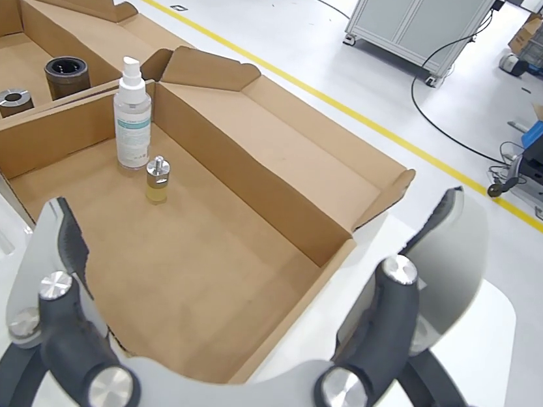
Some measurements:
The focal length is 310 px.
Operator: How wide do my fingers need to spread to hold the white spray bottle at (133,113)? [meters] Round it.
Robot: To fit around the white spray bottle at (133,113), the fingers should spread 0.04 m.
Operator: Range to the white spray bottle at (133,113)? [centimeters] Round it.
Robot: The camera sees the white spray bottle at (133,113) at a depth of 33 cm.
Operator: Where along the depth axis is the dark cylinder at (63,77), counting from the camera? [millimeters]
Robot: Looking through the camera, the dark cylinder at (63,77) is about 380 mm away.
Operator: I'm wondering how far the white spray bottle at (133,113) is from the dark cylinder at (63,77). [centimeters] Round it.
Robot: Taking depth into account, the dark cylinder at (63,77) and the white spray bottle at (133,113) are 13 cm apart.
